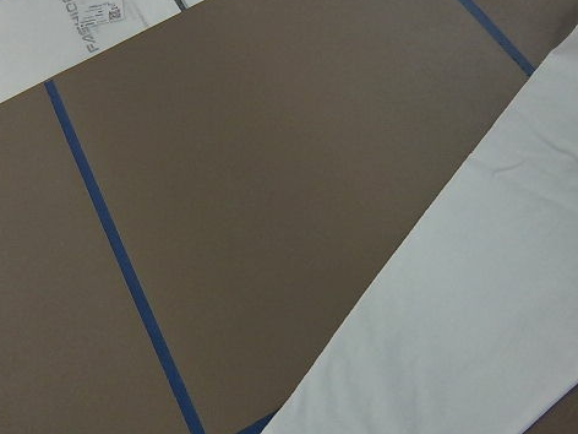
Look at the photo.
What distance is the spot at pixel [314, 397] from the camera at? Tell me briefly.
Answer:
About 435 mm from the camera.
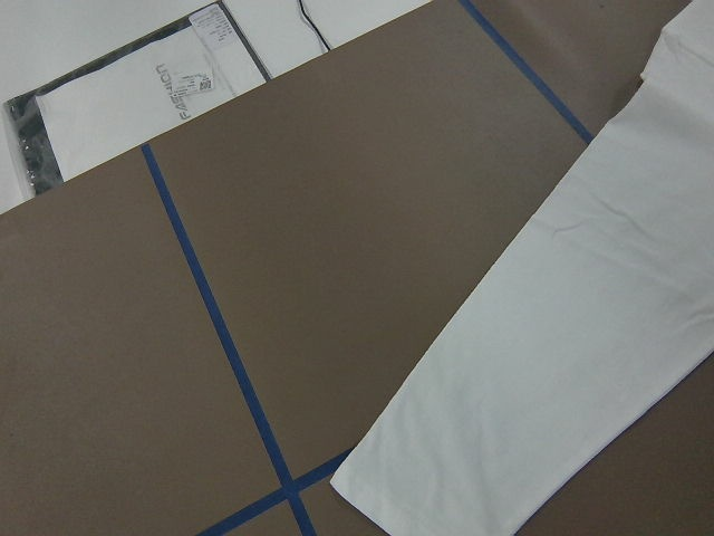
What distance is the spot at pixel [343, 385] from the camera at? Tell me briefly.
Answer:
About 448 mm from the camera.
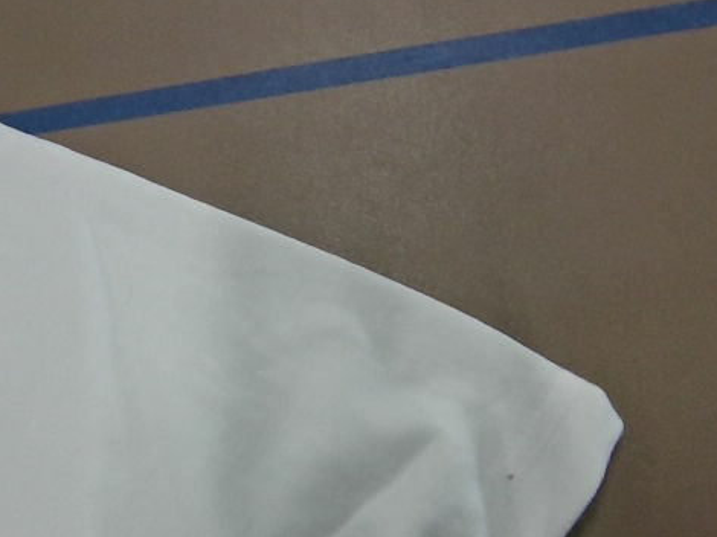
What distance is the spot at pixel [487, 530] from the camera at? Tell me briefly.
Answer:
About 160 mm from the camera.
